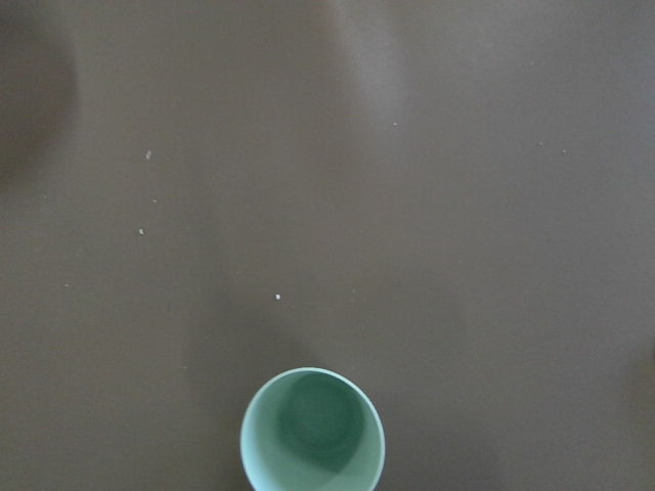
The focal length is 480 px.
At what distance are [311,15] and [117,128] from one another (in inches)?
6.97

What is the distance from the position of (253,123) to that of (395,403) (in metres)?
0.23

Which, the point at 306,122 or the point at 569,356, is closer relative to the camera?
the point at 569,356

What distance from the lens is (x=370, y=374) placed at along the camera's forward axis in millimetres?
333

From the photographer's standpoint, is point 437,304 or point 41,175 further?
point 41,175

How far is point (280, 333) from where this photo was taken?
34.0 cm

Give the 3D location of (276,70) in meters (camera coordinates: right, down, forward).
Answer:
(-0.040, -0.140, 0.373)

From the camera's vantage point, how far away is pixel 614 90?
14.12 inches

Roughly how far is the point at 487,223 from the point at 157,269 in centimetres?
24.4

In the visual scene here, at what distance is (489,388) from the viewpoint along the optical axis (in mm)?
328

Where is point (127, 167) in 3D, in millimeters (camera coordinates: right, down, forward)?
(-154, -62, 365)

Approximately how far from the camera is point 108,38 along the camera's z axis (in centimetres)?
38.3

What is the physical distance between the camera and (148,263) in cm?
35.2

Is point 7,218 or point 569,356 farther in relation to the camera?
point 7,218

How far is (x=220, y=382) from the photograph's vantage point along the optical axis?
0.34 m

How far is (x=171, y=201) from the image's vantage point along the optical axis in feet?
1.18

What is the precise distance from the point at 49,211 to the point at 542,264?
14.50 inches

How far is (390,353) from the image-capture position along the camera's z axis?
334 mm

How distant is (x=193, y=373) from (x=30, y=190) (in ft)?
0.63

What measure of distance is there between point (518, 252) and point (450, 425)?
130 mm

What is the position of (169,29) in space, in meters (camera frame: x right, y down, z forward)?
(-0.128, -0.177, 0.383)
